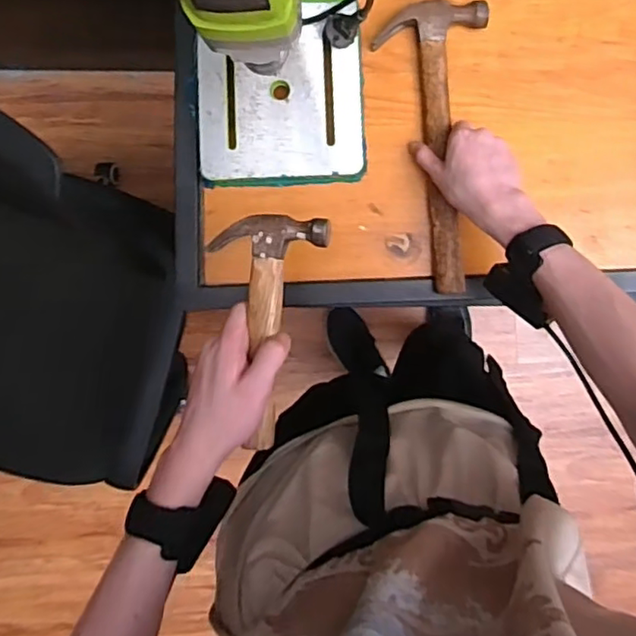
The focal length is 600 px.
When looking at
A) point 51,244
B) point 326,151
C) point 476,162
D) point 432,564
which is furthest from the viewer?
point 51,244

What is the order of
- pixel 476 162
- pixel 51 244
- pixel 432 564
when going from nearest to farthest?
pixel 432 564 → pixel 476 162 → pixel 51 244

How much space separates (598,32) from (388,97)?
246 millimetres

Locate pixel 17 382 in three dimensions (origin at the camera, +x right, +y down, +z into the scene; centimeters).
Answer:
(-42.9, 7.8, 95.8)

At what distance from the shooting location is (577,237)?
0.629 meters

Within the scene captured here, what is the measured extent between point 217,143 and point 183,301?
0.561 feet

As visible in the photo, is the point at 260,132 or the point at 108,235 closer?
the point at 260,132

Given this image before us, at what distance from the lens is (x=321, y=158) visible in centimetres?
60.8

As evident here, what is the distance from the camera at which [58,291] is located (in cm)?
94.0

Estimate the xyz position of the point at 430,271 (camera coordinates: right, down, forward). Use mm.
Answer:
(123, -54, 642)

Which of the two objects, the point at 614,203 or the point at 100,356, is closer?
the point at 614,203

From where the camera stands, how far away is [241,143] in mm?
614

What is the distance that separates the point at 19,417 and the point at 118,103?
79.6 cm

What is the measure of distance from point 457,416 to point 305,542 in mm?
188

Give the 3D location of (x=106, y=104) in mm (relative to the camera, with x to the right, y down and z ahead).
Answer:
(-501, -519, 1426)

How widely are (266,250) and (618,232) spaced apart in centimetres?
39.1

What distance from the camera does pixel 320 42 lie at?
0.592m

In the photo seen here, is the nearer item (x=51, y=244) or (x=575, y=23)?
(x=575, y=23)

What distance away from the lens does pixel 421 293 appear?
64.2 centimetres

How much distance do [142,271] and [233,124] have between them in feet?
1.313

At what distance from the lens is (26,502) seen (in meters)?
1.530

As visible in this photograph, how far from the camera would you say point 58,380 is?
96.2 centimetres

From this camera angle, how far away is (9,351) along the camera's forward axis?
95.5 cm
